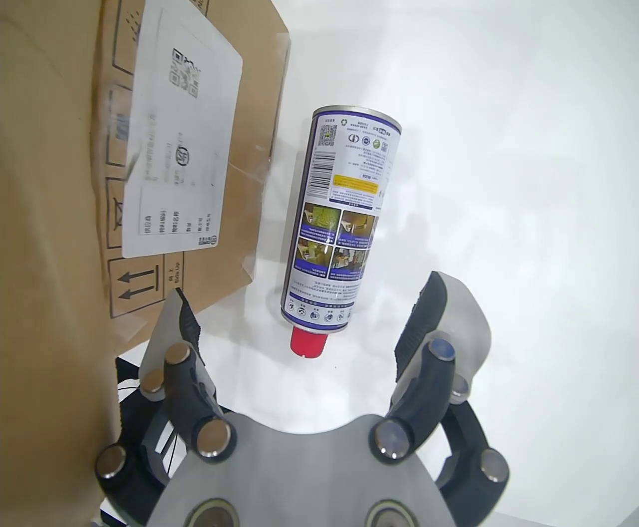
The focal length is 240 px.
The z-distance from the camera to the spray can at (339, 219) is 16.7 cm.
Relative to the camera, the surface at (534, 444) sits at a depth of 22.4 cm.
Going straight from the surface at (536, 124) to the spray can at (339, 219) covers 17.2 cm.
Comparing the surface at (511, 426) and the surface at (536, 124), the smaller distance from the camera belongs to the surface at (536, 124).
